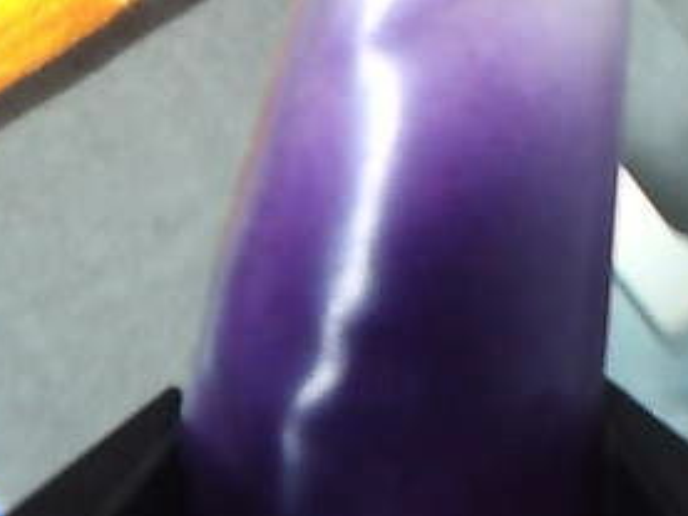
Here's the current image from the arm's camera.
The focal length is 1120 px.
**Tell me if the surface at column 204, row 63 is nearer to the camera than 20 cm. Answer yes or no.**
no

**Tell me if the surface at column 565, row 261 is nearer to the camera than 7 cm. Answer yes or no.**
no

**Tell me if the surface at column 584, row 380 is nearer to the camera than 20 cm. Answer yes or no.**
yes

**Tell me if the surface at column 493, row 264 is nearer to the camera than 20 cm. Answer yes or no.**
yes

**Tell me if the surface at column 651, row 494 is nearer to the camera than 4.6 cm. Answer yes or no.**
no

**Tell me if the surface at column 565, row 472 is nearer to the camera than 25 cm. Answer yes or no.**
yes

